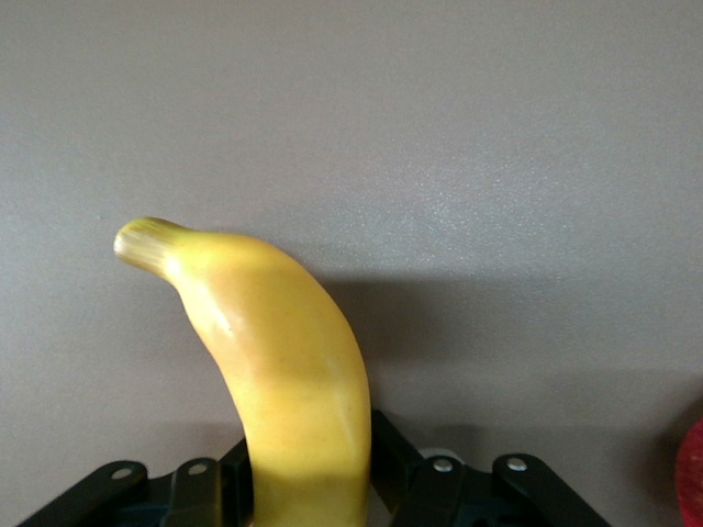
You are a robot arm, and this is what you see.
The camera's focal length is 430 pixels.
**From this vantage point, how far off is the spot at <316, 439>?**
11 centimetres

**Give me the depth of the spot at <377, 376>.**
15 centimetres

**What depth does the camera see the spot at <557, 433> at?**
14 centimetres

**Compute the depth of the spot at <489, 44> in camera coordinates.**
14 centimetres

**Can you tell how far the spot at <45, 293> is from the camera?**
16 centimetres

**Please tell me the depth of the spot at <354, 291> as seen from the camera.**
15 centimetres

